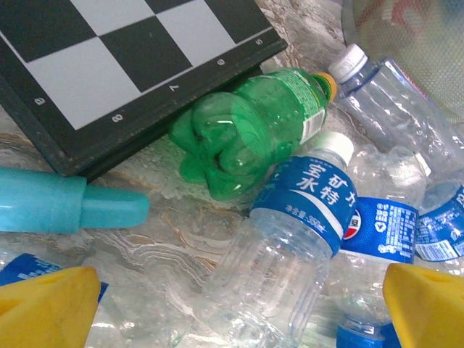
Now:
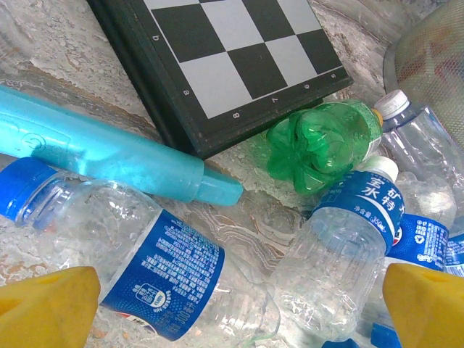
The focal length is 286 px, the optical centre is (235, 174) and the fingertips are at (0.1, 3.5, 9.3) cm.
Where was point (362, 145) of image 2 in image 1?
[293, 126]
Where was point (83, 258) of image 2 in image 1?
out of view
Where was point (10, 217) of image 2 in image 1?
out of view
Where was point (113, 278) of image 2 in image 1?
out of view
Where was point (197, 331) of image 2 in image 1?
out of view
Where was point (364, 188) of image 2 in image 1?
[299, 180]
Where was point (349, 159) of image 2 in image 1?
[269, 151]
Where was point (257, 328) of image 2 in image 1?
out of view
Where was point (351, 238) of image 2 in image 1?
[280, 247]
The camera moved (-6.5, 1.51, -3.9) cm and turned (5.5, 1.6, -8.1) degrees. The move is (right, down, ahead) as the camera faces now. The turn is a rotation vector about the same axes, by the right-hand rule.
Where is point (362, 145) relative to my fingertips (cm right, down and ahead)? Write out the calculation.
Same point in image 1: (293, 126)
Lens distortion: small
Without the rotation = (293, 126) rotated by (-5.5, -1.6, 8.1) degrees = (288, 162)
Parallax in x = 288 - 362 = -74 px
Pixels from centre = 288 - 235 = 53 px
Depth = (focal length * move right - pixels from centre * move ahead) / parallax = (286 * (-6.5) - 53 * (-3.9)) / (-74) = (-1859 - (-206.7)) / (-74) = -1652.3 / (-74) = 22.3 cm
Right of the camera = (x - centre x) * depth / focal length = (362 - 235) * 22.3 / 286 = 9.9 cm
Down from the camera = (y - centre y) * depth / focal length = (145 - 174) * 22.3 / 286 = -2.3 cm
From the fingertips = (right, down, depth) - fingertips = (9.9, -2.3, 22.3) - (0.1, 3.5, 9.3) = (9.8, -5.8, 13.0) cm
Between the fingers? no
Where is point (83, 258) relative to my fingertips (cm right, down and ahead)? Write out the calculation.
Same point in image 1: out of view, so can't triangulate
Depth by eye: about 12.4 cm
Right of the camera = (x - centre x) * depth / focal length = (83 - 235) * 12.4 / 286 = -6.6 cm
Down from the camera = (y - centre y) * depth / focal length = (258 - 174) * 12.4 / 286 = 3.6 cm
From the fingertips = (right, down, depth) - fingertips = (-6.6, 3.6, 12.4) - (0.1, 3.5, 9.3) = (-6.7, 0.1, 3.1) cm
Between the fingers? no
